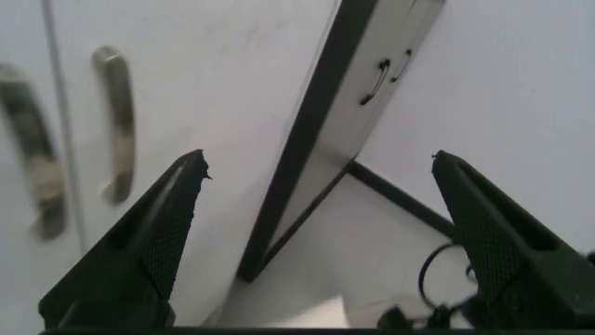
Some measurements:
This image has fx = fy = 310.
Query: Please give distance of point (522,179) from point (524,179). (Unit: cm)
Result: 0.7 cm
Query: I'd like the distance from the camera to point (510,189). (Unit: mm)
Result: 962 mm
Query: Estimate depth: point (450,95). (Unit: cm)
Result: 91.7 cm
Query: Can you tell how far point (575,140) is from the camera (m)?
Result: 0.824 m
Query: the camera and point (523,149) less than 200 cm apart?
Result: Yep
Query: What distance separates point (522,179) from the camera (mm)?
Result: 930 mm
